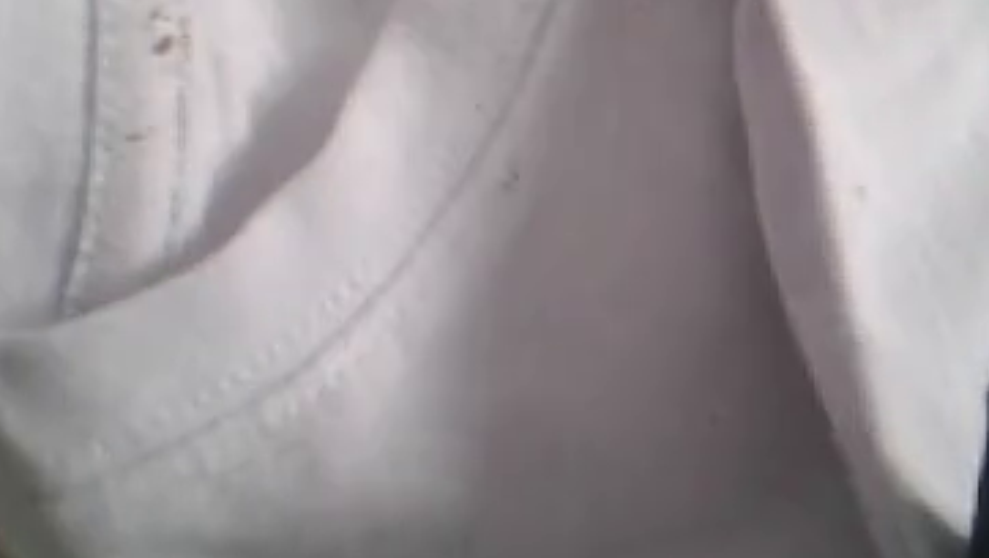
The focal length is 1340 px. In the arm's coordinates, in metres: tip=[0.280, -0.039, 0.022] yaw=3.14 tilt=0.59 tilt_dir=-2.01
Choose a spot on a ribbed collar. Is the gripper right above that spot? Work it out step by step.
Ribbed collar: at (288, 337)
Where the gripper would land: (478, 464)
Gap right in the image ~ -0.018 m
Gap up in the image ~ 0.011 m
Image right, in the arm's axes = (cos(yaw), sin(yaw)) = (cos(3.14), sin(3.14)) = (-1.000, 0.002)
Image up, in the arm's axes = (-sin(yaw), cos(yaw)) = (-0.002, -1.000)
Move = gap right * image right + gap up * image up = -0.018 * (-1.000, 0.002) + 0.011 * (-0.002, -1.000) = (0.018, -0.011) m
Target = tip + move = (0.280, -0.039) + (0.018, -0.011) = (0.298, -0.050) m
Length of the move = sqrt(0.018**2 + (-0.011)**2) = 0.021 m
Lined up (within 0.02 m)? 0.021 >= 0.02, so no
